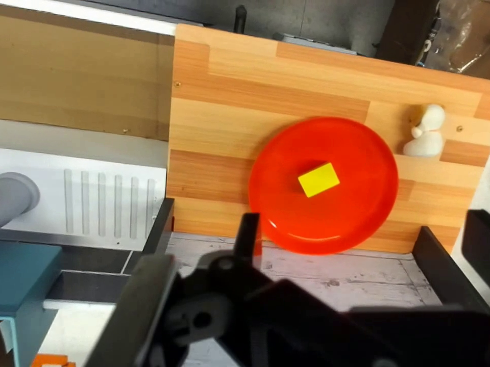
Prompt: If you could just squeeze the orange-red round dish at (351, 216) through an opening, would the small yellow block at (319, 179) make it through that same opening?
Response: Yes.

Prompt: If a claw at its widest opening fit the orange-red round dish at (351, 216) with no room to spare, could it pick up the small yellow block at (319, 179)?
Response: Yes.

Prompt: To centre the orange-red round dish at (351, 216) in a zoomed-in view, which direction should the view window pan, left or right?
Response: Right.

